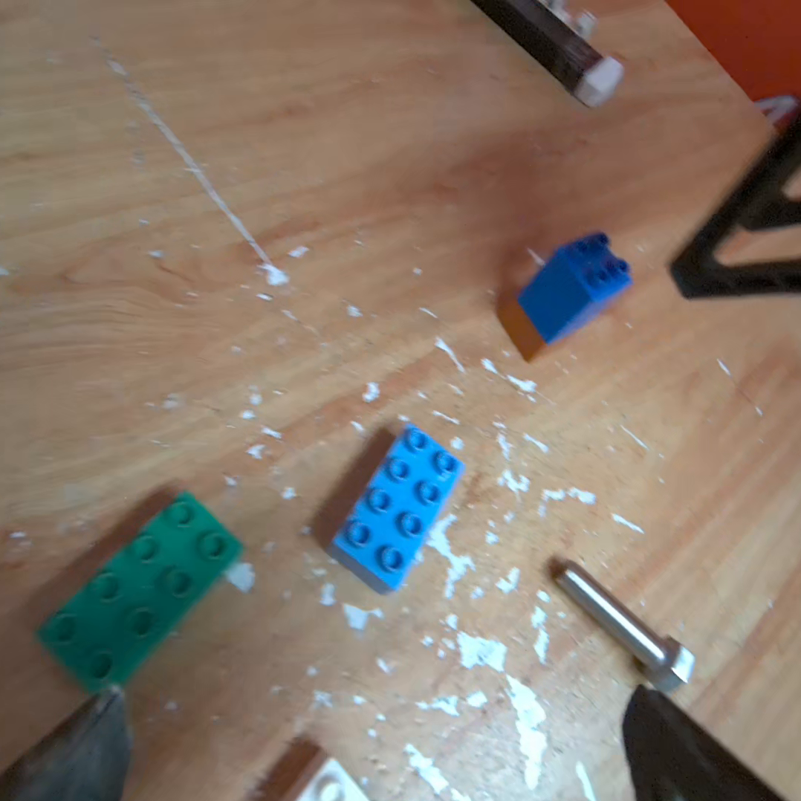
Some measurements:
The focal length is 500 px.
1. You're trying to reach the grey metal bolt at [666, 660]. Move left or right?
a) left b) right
b
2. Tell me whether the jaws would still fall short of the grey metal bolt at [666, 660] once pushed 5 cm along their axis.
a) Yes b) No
a
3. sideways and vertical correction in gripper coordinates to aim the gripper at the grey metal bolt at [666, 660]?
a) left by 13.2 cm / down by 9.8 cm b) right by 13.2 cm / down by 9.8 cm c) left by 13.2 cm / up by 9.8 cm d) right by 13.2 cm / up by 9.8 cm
b
